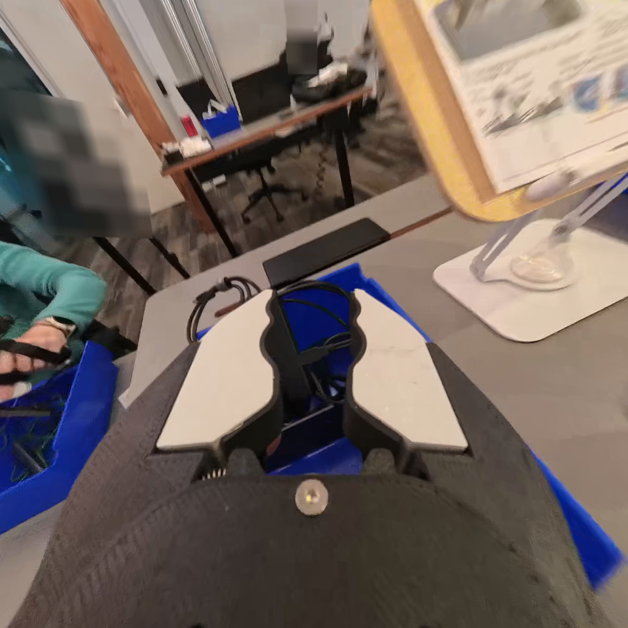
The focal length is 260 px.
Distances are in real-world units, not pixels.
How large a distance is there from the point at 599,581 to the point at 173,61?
4.631 metres

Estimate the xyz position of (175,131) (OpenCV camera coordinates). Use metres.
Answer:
(-1.618, -2.132, 3.086)

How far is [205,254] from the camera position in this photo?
7.880ft

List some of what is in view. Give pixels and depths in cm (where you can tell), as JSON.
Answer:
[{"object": "wood-edged board", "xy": [425, 119], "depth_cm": 21.8}, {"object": "usb plug", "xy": [311, 355], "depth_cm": 27.2}, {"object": "blue bin", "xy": [337, 283]}, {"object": "long black usb hub", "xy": [288, 357], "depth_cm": 27.7}, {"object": "coiled black cable", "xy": [217, 295]}]

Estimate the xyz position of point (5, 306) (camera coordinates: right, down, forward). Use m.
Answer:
(-0.702, -0.017, 0.600)

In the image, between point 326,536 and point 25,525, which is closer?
point 326,536

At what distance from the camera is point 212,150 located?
52.69 inches

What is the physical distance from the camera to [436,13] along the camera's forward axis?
0.215m

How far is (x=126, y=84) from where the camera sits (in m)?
1.834

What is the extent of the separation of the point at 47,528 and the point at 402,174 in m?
2.921

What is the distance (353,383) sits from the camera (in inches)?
3.03

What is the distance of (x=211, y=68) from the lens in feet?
10.563

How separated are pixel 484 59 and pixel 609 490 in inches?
14.23

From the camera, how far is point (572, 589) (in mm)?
42

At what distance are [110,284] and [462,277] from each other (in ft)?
9.875

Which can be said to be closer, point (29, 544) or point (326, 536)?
point (326, 536)

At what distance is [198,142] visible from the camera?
137.9 cm

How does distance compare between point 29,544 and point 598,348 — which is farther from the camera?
point 29,544
